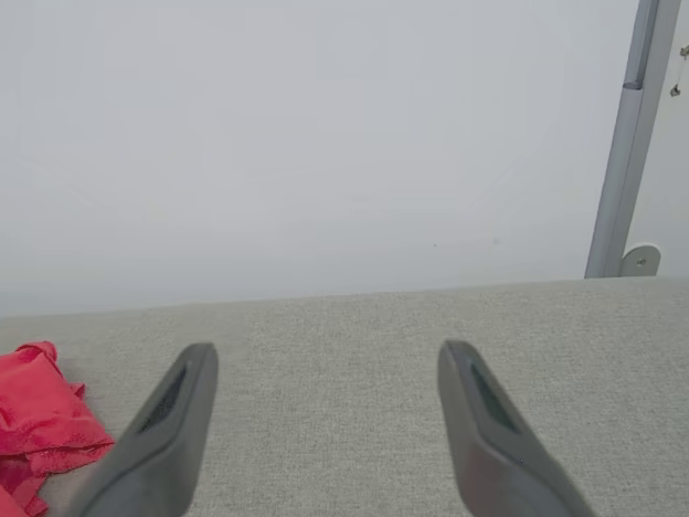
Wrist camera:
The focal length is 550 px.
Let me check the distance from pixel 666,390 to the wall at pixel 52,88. 0.551m.
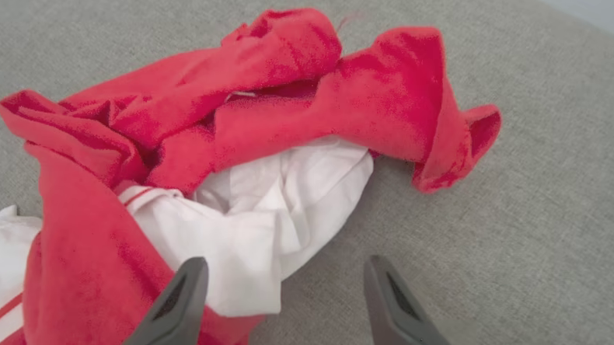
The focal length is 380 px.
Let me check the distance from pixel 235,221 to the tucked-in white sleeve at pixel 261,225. 0.009m.
